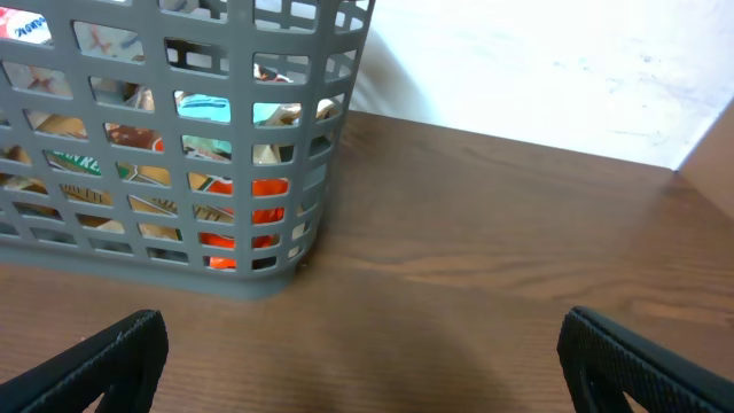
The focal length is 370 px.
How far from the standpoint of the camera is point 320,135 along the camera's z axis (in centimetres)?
20.3

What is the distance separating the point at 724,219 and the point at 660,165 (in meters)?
0.152

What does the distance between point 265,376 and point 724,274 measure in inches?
20.17

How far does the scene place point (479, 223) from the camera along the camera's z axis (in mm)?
425

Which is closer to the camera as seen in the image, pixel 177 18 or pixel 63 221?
pixel 177 18

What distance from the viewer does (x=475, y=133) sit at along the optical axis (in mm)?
628

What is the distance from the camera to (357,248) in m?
0.358

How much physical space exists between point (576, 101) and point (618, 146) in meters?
0.124

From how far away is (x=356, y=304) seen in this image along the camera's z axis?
30.5 centimetres

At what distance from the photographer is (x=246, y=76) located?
0.524ft

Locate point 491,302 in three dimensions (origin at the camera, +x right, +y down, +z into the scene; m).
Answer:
(0.114, 0.087, 0.331)

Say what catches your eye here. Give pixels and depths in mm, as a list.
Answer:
- table (505, 218): 440 mm

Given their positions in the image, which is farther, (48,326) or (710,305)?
(710,305)

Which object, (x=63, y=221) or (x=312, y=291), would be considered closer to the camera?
(x=63, y=221)

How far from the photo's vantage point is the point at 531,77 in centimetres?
57.6

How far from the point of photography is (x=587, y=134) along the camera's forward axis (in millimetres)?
625

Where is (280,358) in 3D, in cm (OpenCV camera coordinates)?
(-5.8, 10.6, 25.7)

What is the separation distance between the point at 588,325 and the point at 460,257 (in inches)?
11.62
